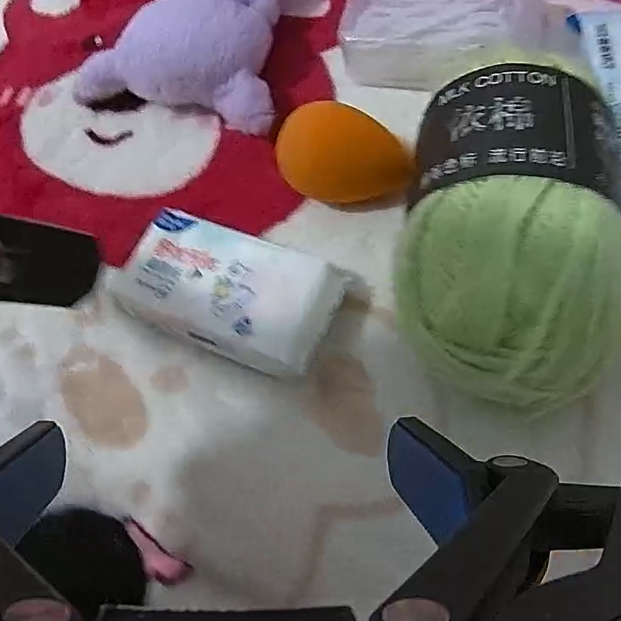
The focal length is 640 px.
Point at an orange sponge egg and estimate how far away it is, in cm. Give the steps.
Position in the image: (339, 153)
Opposite edges: (328, 206), (361, 109)
Size in the image = sqrt((361 - 328)^2 + (206 - 109)^2) = 102 px
Real size ≈ 4.2 cm
Distance = focal length * real size / size in the image = 640 * 4.2 / 102 = 26.4 cm
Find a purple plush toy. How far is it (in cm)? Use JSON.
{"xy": [197, 35], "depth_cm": 29.0}
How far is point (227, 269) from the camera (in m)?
0.245
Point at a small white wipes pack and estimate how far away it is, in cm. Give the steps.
Position in the image: (231, 298)
Opposite edges: (204, 349), (254, 236)
Size in the image = sqrt((254 - 204)^2 + (349 - 236)^2) = 124 px
Real size ≈ 4.8 cm
Distance = focal length * real size / size in the image = 640 * 4.8 / 124 = 24.8 cm
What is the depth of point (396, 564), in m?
0.189
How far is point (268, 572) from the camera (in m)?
0.201
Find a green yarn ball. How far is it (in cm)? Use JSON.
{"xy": [519, 250], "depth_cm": 16.5}
